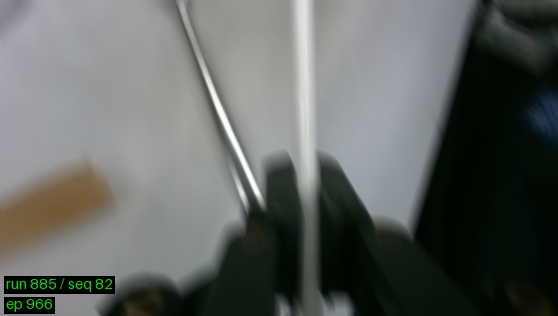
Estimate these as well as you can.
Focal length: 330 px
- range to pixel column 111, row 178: 14.3 cm
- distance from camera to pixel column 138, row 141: 15.0 cm
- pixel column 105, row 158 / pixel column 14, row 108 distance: 4.7 cm
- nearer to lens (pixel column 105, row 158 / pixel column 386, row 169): Pixel column 105, row 158
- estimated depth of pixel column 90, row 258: 13.2 cm
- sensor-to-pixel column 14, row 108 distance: 14.4 cm
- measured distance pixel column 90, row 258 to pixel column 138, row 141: 5.4 cm
